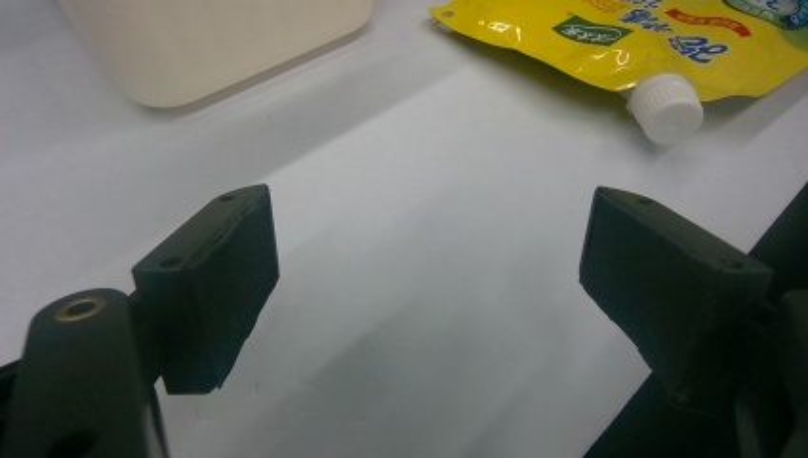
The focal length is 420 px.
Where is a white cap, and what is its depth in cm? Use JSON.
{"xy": [664, 105], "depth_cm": 14.9}
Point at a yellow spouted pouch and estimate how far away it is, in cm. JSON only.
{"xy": [677, 52], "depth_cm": 18.6}
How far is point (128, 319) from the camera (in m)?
0.064
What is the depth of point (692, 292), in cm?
7.2
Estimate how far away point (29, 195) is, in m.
0.160
